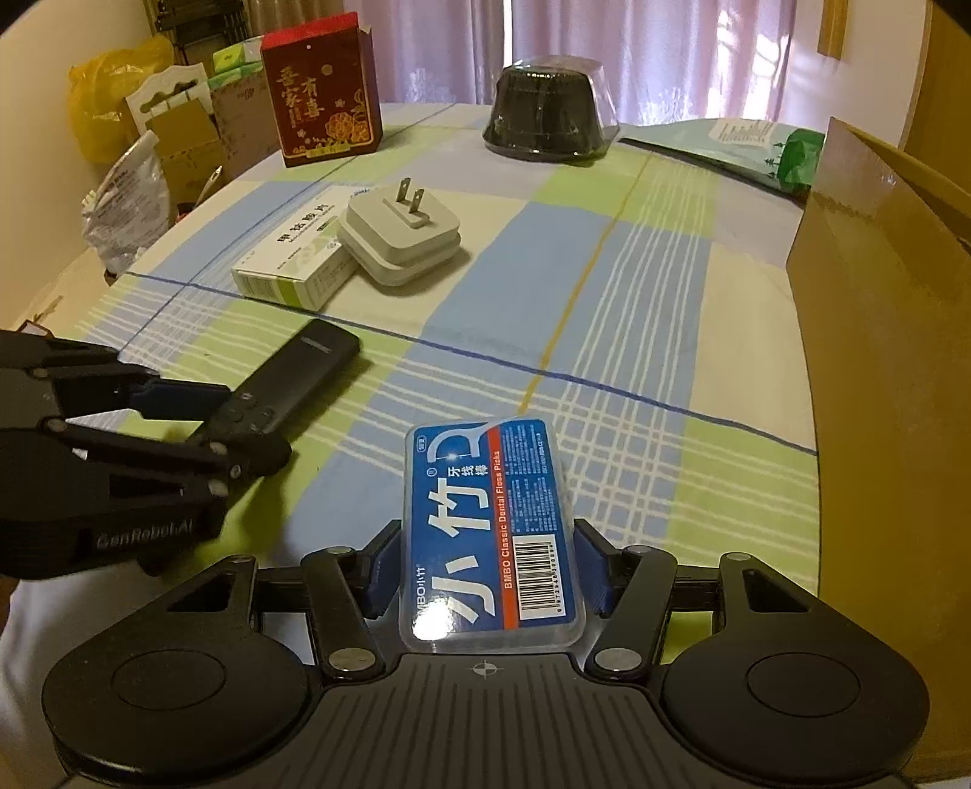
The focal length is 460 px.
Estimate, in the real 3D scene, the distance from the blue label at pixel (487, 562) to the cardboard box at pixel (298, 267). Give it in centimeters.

21.5

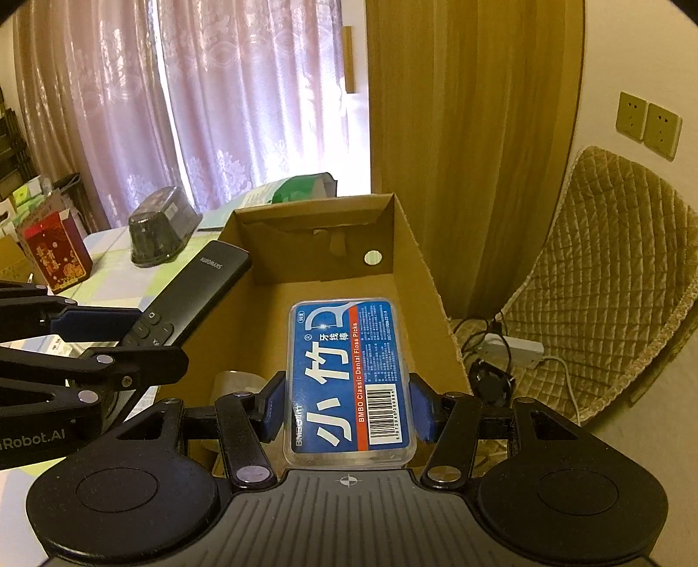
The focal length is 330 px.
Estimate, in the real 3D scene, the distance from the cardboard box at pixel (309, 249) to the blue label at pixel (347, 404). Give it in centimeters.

33.8

